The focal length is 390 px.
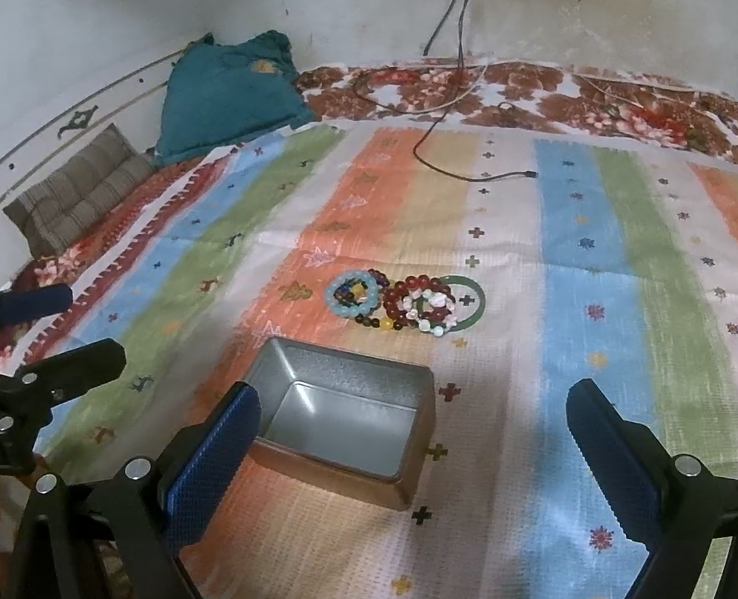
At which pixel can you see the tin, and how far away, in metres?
[344,418], 0.321 metres

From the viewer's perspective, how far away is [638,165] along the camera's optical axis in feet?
1.829

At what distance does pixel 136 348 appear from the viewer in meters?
0.416

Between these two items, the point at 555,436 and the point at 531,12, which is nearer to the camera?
the point at 555,436

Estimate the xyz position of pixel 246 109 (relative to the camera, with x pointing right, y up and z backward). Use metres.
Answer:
(-0.314, 0.458, -0.840)

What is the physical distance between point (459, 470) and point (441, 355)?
11.6cm

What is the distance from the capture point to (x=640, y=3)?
0.583 meters

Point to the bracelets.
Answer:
(404,302)

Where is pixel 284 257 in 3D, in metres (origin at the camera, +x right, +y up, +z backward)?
(-0.111, 0.053, -0.494)

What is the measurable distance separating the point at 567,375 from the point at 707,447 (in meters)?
0.158

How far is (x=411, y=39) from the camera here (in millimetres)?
921

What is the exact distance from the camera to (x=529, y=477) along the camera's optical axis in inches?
10.00

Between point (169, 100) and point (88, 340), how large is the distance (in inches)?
31.64

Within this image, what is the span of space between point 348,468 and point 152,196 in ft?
2.422

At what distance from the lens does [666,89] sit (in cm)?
68.1

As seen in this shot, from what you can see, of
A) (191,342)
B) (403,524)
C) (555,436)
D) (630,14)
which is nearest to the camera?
(403,524)

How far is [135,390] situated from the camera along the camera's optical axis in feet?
1.213

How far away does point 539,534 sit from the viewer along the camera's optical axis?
0.721ft

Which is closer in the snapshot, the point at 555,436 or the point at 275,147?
the point at 555,436
